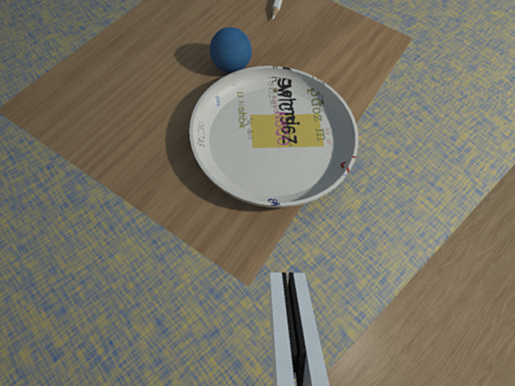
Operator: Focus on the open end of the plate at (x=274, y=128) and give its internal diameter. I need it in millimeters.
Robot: 136 mm
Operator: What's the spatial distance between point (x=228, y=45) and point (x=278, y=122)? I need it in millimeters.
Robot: 80 mm
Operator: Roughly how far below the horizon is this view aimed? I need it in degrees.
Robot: 65°
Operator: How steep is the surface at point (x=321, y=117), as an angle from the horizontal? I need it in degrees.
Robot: 1°
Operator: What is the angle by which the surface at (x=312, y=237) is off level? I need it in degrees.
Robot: 0°
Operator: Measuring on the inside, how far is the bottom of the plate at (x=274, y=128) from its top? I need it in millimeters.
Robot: 15 mm
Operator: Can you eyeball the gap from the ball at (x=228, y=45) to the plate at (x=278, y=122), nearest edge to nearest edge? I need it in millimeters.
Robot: 5 mm
